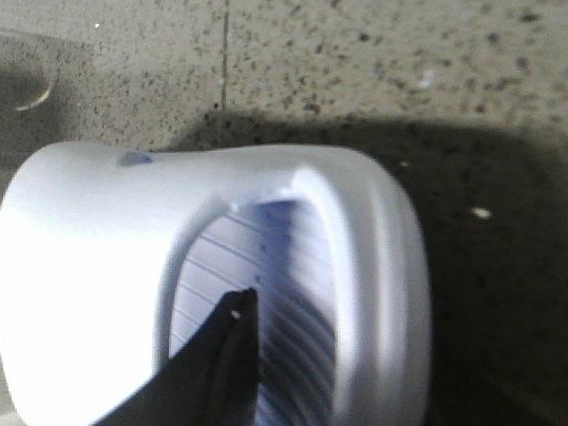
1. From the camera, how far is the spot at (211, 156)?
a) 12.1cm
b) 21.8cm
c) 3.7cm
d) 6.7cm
a)
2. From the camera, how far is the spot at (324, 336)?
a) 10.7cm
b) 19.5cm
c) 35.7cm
a)
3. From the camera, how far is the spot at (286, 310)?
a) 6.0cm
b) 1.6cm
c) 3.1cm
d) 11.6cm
d)
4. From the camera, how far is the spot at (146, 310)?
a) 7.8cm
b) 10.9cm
b)
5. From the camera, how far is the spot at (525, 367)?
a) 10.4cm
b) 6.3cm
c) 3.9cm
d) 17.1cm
a)
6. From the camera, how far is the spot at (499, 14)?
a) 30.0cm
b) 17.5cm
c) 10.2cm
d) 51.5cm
c)
